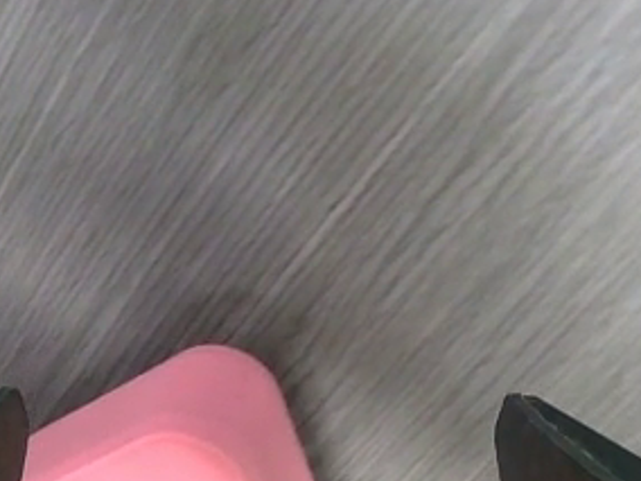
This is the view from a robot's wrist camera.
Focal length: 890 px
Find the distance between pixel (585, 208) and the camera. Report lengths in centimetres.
20.0
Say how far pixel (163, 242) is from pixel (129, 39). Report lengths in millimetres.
48
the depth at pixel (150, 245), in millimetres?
214
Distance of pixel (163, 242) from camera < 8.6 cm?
no
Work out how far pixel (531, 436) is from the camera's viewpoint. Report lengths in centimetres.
12.8
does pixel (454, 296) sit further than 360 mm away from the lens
no
